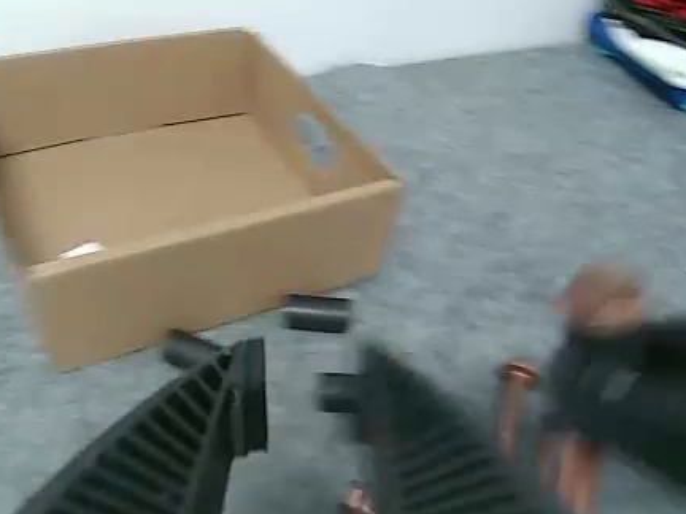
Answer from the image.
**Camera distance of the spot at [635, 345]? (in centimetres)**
approximately 18.2 centimetres

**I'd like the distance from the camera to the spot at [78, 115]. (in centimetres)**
approximately 45.3 centimetres

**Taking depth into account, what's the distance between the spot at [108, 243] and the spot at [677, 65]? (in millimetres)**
approximately 492 millimetres

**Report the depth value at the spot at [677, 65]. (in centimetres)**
approximately 61.8 centimetres

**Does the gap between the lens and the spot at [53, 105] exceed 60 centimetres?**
no

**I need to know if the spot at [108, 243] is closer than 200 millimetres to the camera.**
no

